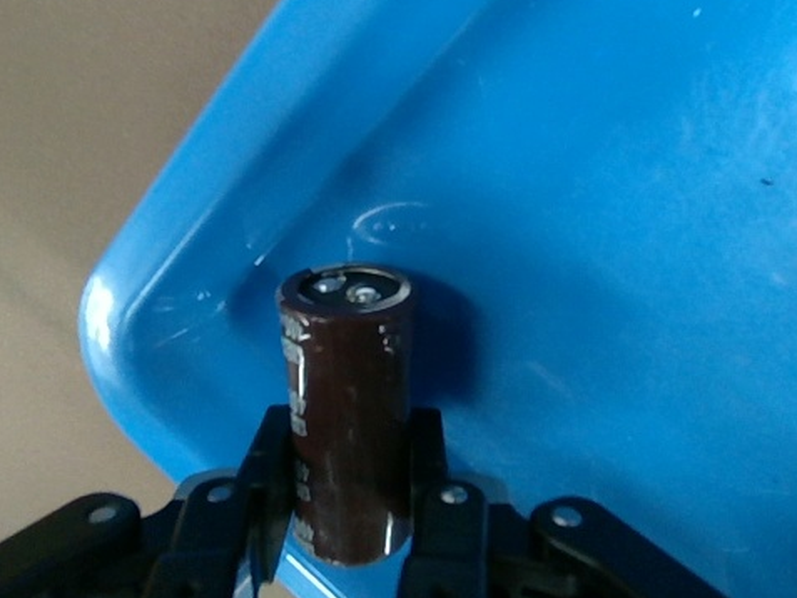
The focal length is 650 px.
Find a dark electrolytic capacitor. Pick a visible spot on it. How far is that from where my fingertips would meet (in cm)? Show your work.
Where the fingertips would meet: pixel (352, 467), depth: about 16.4 cm
Dark electrolytic capacitor: pixel (345, 314), depth: about 12.7 cm
Ahead = object depth - fingertip depth = 12.7 - 16.4 = -3.7 cm
Right of the fingertips: about 0.1 cm
Down from the fingertips: about -4.4 cm
Straight-line distance = sqrt(ahead^2 + right^2 + down^2) = sqrt((-3.7)^2 + 0.1^2 + (-4.4)^2) = 5.7 cm
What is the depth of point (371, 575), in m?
0.163
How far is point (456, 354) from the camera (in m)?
0.155
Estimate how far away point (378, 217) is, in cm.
14.7
